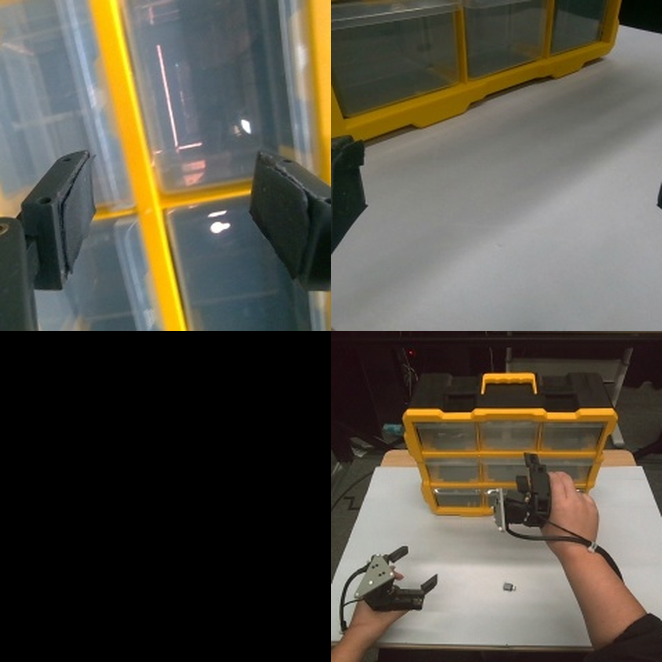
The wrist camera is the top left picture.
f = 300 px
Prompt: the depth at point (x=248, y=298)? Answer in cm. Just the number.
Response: 18.4

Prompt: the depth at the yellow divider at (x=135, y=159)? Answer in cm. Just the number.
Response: 15.5

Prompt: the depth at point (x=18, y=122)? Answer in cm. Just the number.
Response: 15.6

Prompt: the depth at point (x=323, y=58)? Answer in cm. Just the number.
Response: 13.9

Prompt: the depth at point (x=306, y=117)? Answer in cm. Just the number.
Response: 14.8

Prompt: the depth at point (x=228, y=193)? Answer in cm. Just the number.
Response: 16.5

